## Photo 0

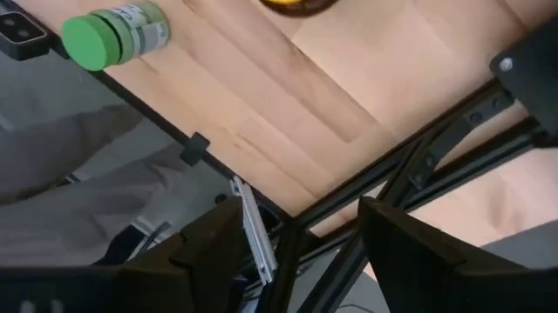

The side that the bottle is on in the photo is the left.
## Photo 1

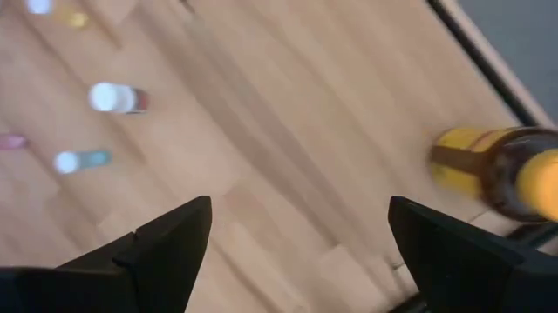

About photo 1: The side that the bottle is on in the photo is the right.
